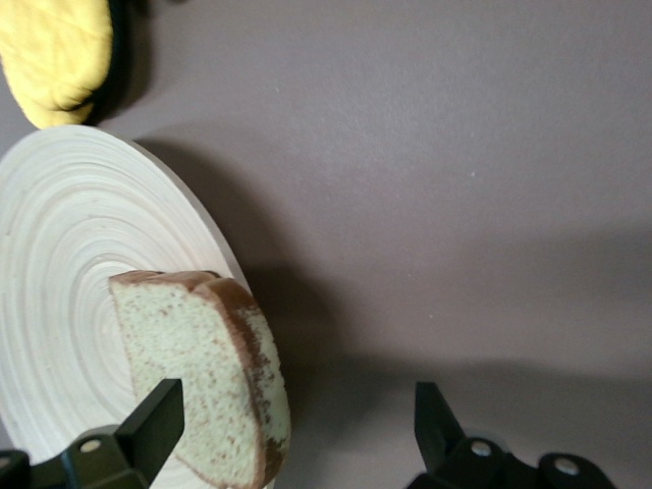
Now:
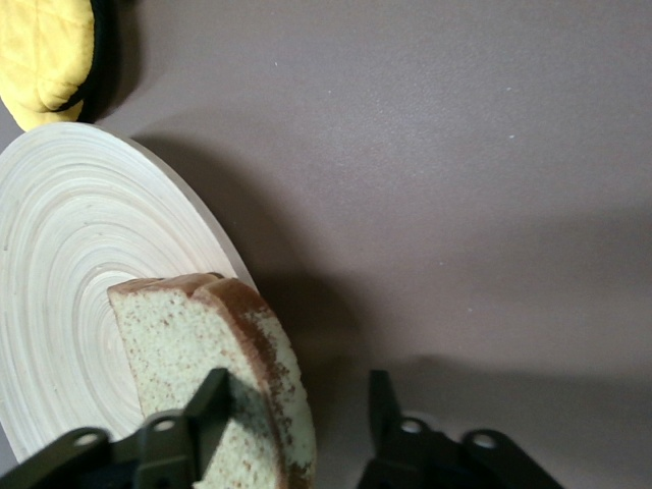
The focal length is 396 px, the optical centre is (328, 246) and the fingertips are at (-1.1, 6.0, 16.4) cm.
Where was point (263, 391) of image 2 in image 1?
[247, 376]
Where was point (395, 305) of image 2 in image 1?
[369, 307]
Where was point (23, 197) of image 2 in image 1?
[31, 187]
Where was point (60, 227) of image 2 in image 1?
[64, 218]
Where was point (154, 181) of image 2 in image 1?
[158, 183]
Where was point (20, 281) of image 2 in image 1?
[20, 265]
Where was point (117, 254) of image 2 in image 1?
[118, 246]
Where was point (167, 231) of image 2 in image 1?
[169, 230]
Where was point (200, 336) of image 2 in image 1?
[195, 326]
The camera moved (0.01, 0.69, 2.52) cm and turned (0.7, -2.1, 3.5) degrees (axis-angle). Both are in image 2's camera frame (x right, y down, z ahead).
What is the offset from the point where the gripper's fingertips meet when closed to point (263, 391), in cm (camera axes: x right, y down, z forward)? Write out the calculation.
Match in image 1: (247, 376)
Lens distortion: small
Corrected for the turn = (247, 376) rotated by (-0.7, 2.1, -3.5) degrees = (270, 385)
Parallax in x = 270 - 263 = 7 px, too small to triangulate
Depth ≈ 14.1 cm
Right of the camera = (x - centre x) · depth / focal length = (263 - 328) · 14.1 / 396 = -2.3 cm
Down from the camera = (y - centre y) · depth / focal length = (391 - 246) · 14.1 / 396 = 5.2 cm
From the fingertips = (right, down, depth) - fingertips = (-2.3, 5.2, 14.1) - (-1.1, 6.0, 16.4) = (-1.2, -0.8, -2.3) cm
Is that point where the fingertips would close? maybe
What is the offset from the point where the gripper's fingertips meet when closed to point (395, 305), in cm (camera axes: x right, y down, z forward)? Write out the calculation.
Match in image 1: (369, 307)
Lens distortion: small
Corrected for the turn = (369, 307) rotated by (-0.7, 2.1, -3.5) degrees = (388, 309)
Parallax in x = 388 - 395 = -7 px, too small to triangulate
Depth ≈ 17.7 cm
Right of the camera = (x - centre x) · depth / focal length = (395 - 328) · 17.7 / 396 = 3.0 cm
Down from the camera = (y - centre y) · depth / focal length = (305 - 246) · 17.7 / 396 = 2.6 cm
From the fingertips = (right, down, depth) - fingertips = (3.0, 2.6, 17.7) - (-1.1, 6.0, 16.4) = (4.1, -3.4, 1.3) cm
Is that point where the fingertips would close? no
